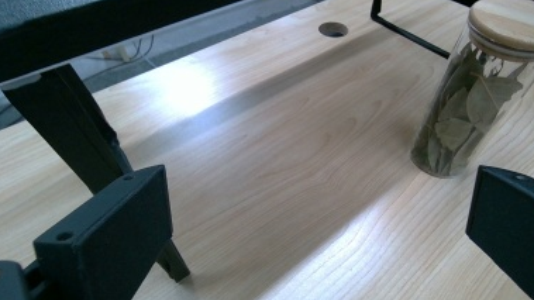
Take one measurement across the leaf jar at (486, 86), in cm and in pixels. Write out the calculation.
Real size: about 6.2 cm
Endpoints: (449, 55), (509, 105)
Size in the image = sqrt((509 - 449)^2 + (105 - 55)^2) = 78 px
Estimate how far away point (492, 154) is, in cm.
35.0
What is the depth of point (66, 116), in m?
0.14
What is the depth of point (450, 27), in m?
0.53
